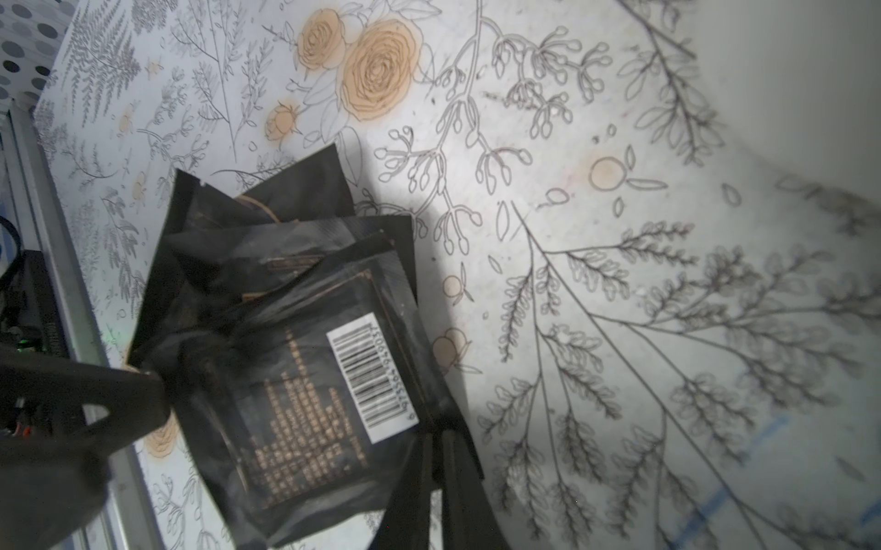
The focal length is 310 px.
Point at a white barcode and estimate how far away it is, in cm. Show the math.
Location: (365, 361)
Endpoints: (349, 322), (396, 434)
Apparent size = √((396 - 349)² + (434 - 322)²) = 121 px
Actual size ≈ 3.5 cm
Distance = focal length · actual size / apparent size = 310 · 3.5 / 121 = 9.0 cm
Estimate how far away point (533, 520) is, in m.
0.09
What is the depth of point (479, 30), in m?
0.11
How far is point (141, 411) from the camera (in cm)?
9.9
